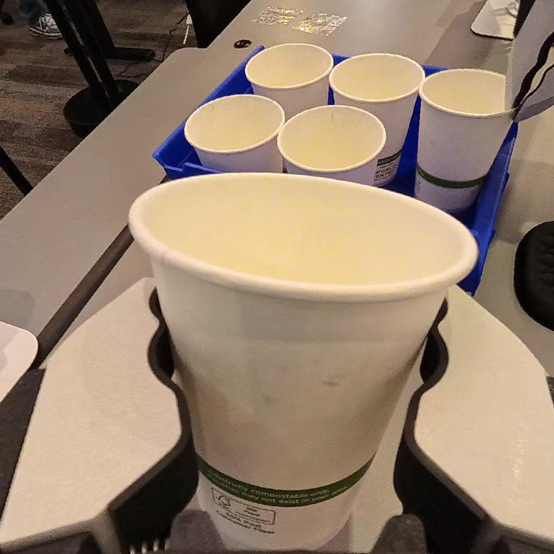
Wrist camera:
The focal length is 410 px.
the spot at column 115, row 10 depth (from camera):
2.894 m
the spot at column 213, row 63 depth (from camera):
0.698 m
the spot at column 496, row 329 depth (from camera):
0.098 m
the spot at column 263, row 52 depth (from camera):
0.445 m
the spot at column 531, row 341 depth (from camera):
0.323 m
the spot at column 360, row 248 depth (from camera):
0.137 m
